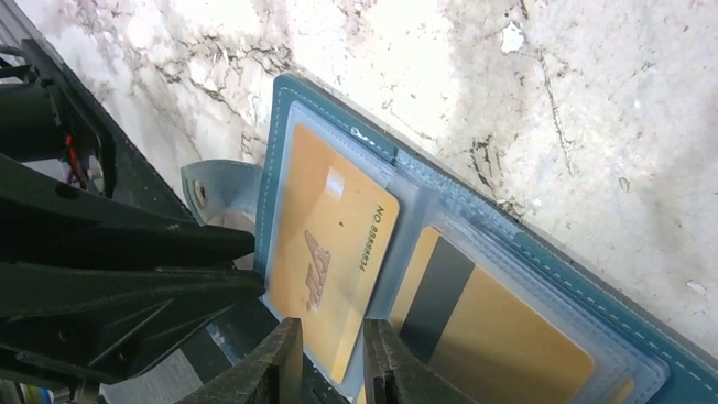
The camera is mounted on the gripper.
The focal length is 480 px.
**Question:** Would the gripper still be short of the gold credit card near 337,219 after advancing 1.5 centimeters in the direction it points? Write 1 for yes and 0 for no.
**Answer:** 1

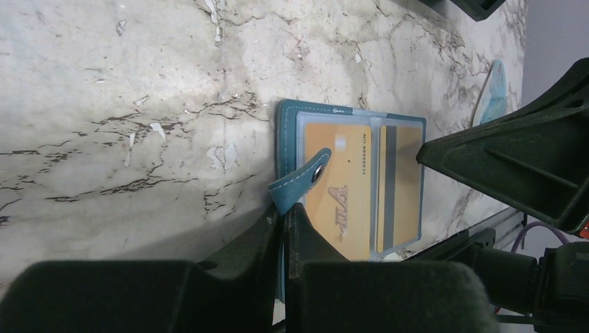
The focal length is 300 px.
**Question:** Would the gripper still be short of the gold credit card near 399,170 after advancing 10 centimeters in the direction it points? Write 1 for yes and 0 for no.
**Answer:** 0

